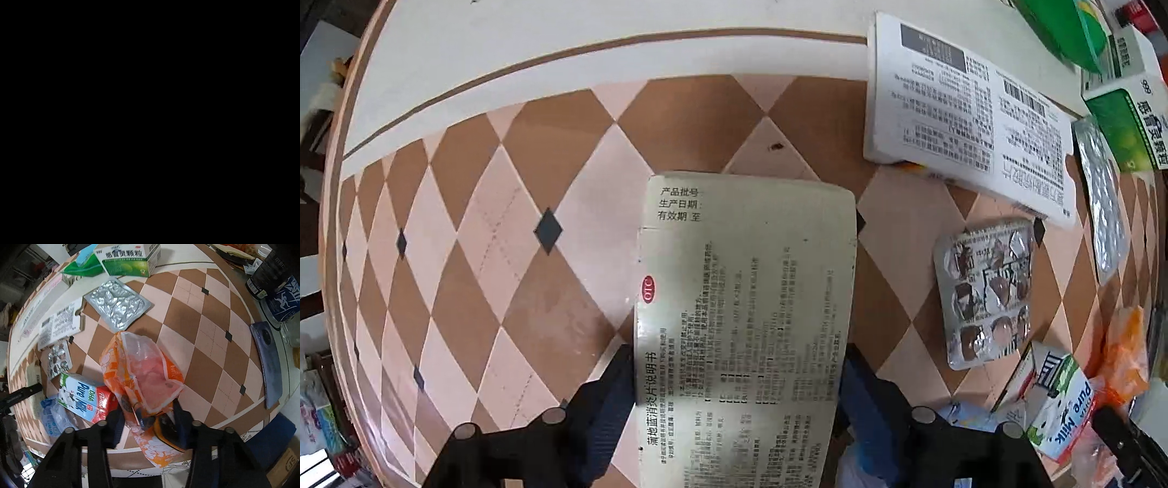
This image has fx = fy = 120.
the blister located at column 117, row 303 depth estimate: 15 centimeters
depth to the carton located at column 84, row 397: 13 centimeters
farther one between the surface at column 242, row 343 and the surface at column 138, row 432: the surface at column 242, row 343
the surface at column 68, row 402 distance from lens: 13 centimeters
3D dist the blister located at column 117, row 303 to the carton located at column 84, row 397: 14 centimeters
